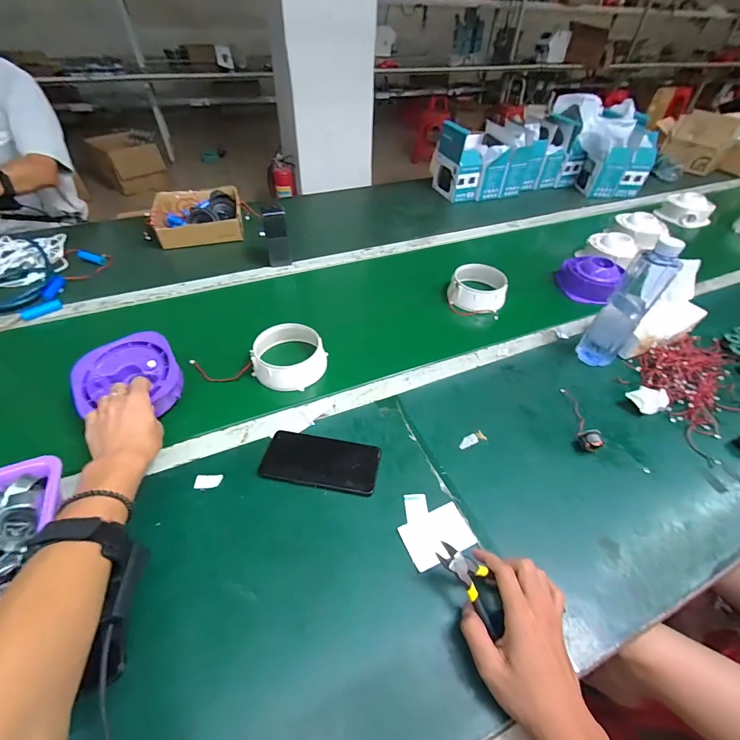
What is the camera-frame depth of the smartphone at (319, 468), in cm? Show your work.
Opposite edges: (265, 452), (377, 472)
Physical span across the view ≈ 16.4 cm
Span in pixels = √((377 - 265)² + (472 - 452)²) = 114 px
Focal length ≈ 350 px
Distance = focal length × physical span / span in pixels = 350 × 16.4 / 114 = 50.4 cm
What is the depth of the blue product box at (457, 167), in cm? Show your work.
Opposite edges: (463, 127), (451, 202)
Physical span across the view ≈ 25.6 cm
Span in pixels = √((463 - 451)² + (202 - 127)²) = 76 px
Distance = focal length × physical span / span in pixels = 350 × 25.6 / 76 = 117.9 cm
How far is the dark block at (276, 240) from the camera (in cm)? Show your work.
Opposite edges: (270, 206), (279, 267)
Physical span across the view ≈ 14.7 cm
Span in pixels = √((279 - 270)² + (267 - 206)²) = 62 px
Distance = focal length × physical span / span in pixels = 350 × 14.7 / 62 = 83.0 cm
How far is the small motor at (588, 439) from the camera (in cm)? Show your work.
Opposite edges: (576, 440), (604, 440)
Physical span across the view ≈ 4.2 cm
Span in pixels = 604 - 576 = 28 px
Distance = focal length × physical span / span in pixels = 350 × 4.2 / 28 = 52.5 cm
